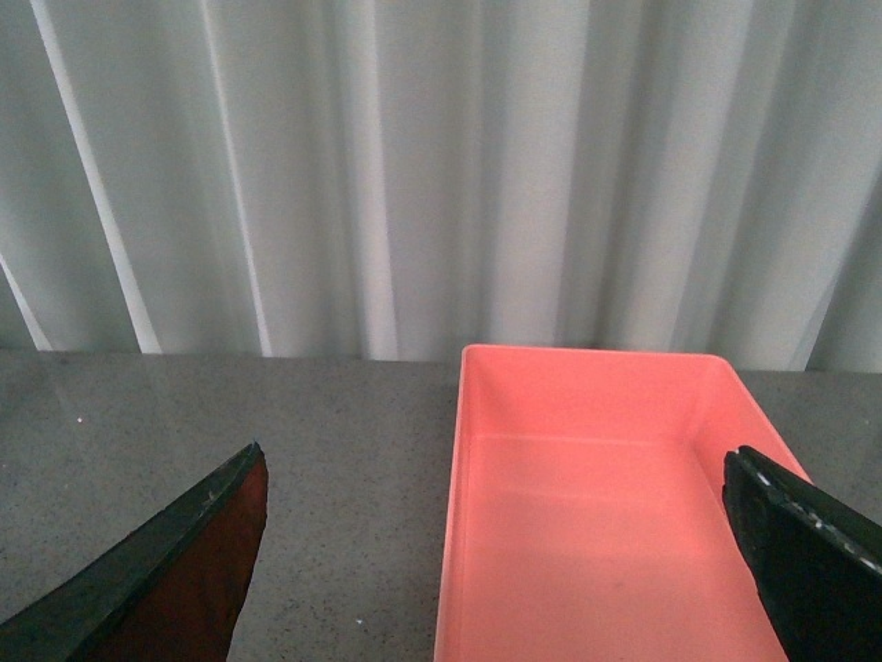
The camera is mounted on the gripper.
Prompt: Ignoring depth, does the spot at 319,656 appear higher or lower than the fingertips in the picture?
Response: In the picture, the spot at 319,656 appears lower than the fingertips.

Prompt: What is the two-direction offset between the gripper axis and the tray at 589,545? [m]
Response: Go 0.111 m right and 0.299 m down.

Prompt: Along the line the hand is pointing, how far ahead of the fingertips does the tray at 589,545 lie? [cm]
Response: 22.4 cm along the approach axis.

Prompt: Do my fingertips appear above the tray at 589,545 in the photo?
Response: Yes.

